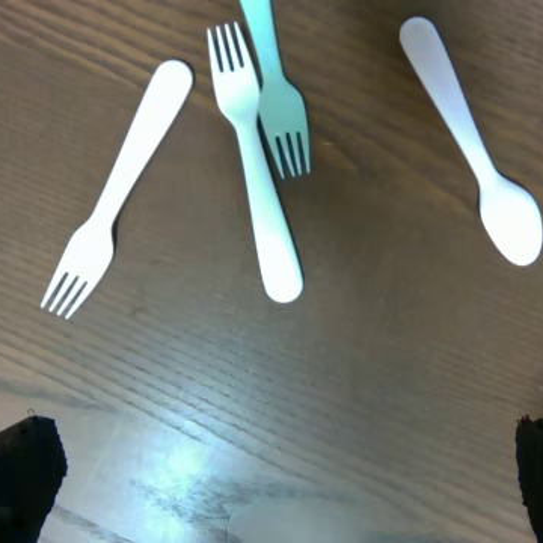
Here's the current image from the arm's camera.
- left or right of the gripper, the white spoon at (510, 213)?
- Hmm, right.
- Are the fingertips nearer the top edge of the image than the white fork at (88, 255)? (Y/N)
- N.
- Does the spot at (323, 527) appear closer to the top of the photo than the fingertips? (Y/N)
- N.
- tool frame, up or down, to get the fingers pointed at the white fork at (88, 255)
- In gripper coordinates, pointing straight at the white fork at (88, 255) requires the gripper to move down.
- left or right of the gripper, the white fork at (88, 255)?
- Hmm, left.
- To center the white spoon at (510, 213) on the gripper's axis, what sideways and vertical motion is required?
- It's 133 mm to the right and 23 mm down.
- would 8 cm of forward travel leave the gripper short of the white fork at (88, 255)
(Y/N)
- Y.
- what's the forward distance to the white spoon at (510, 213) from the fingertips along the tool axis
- About 202 mm.
